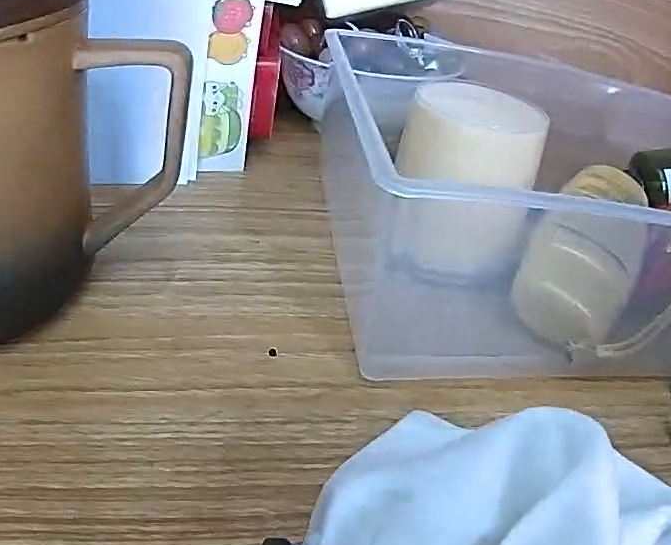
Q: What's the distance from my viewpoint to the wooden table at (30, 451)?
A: roughly 15.7 centimetres
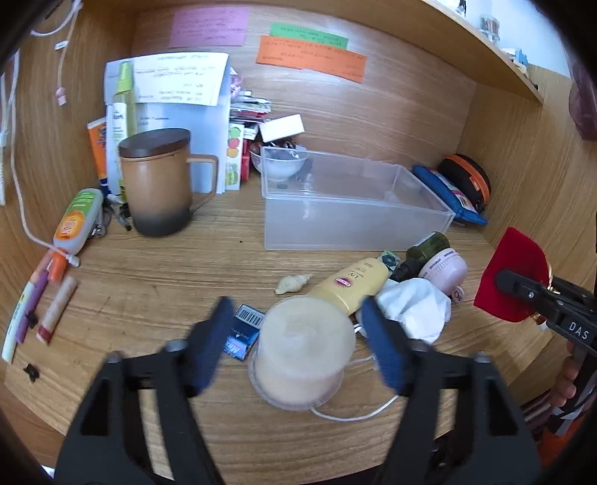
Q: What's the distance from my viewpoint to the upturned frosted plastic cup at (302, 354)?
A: roughly 10.3 centimetres
